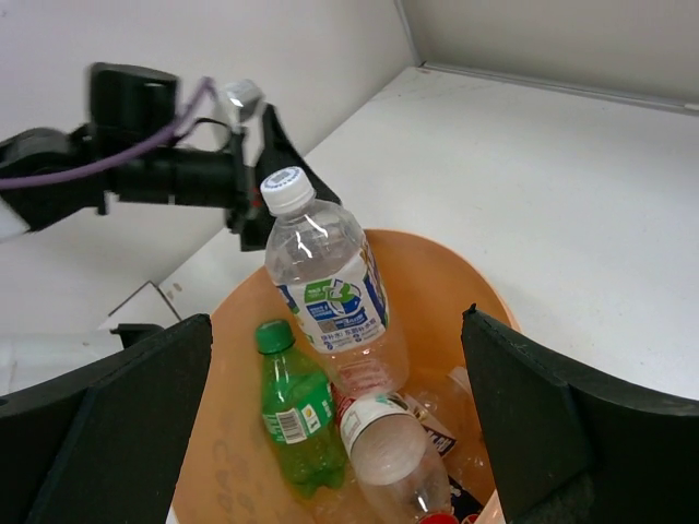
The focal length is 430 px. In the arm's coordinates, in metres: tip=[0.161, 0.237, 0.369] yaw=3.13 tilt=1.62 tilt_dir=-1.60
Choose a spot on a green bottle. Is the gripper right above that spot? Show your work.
Green bottle: pixel (297, 399)
Spot straight below the gripper: (473, 513)
Error right in the image: about -0.111 m
Error up in the image: about 0.071 m
Image right, in the arm's axes = (cos(yaw), sin(yaw)) = (cos(3.13), sin(3.13)) = (-1.000, 0.012)
Image up, in the arm's axes = (-sin(yaw), cos(yaw)) = (-0.012, -1.000)
Move = error right * image right + error up * image up = -0.111 * (-1.000, 0.012) + 0.071 * (-0.012, -1.000) = (0.110, -0.072) m
Goal = tip + move = (0.161, 0.237) + (0.110, -0.072) = (0.271, 0.165) m
Length of the move = sqrt(0.110^2 + (-0.072)^2) = 0.131 m
Lined up (within 0.02 m)? 0.131 >= 0.02, so no
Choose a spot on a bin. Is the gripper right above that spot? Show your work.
Bin: pixel (232, 485)
Spot straight below the gripper: (473, 513)
Error right in the image: about -0.154 m
Error up in the image: about 0.007 m
Image right, in the arm's axes = (cos(yaw), sin(yaw)) = (cos(3.13), sin(3.13)) = (-1.000, 0.012)
Image up, in the arm's axes = (-sin(yaw), cos(yaw)) = (-0.012, -1.000)
Move = error right * image right + error up * image up = -0.154 * (-1.000, 0.012) + 0.007 * (-0.012, -1.000) = (0.154, -0.009) m
Goal = tip + move = (0.161, 0.237) + (0.154, -0.009) = (0.315, 0.228) m
Length of the move = sqrt(0.154^2 + (-0.009)^2) = 0.154 m
Lined up (within 0.02 m)? 0.154 >= 0.02, so no
